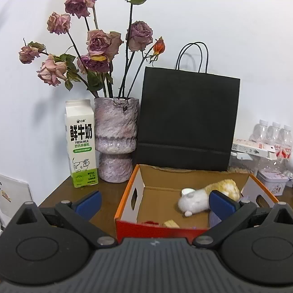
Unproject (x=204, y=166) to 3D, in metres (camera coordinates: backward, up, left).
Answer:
(-0.428, -0.054, -0.154)

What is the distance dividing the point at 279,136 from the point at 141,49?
54.7 cm

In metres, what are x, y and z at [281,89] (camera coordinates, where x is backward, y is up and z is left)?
(-0.439, 0.213, -0.485)

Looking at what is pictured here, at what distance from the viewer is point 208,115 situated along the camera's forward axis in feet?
1.297

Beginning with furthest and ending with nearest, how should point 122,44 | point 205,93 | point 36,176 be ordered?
point 36,176
point 122,44
point 205,93

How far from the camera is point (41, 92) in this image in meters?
0.538

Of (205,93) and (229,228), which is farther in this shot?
(205,93)

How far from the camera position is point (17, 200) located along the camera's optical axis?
69.5 centimetres

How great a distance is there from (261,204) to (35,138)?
807 mm

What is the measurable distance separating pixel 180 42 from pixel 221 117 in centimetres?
27.4

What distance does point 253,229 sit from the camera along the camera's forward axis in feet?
0.189

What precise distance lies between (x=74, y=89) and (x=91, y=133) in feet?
0.749

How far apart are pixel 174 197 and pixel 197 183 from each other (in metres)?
0.076

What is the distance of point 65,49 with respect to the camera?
1.596ft

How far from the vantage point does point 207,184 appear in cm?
42.9

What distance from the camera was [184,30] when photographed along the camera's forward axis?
43.5 centimetres

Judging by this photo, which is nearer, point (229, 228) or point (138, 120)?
point (229, 228)

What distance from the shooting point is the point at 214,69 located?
1.515 feet

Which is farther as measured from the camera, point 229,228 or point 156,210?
point 156,210

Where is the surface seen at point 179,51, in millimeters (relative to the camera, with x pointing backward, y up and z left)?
(-459, 296, -99)

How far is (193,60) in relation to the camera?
462 millimetres

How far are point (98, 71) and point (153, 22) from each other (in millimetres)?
286

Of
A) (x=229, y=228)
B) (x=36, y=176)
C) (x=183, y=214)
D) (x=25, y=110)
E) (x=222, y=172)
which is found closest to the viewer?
(x=229, y=228)
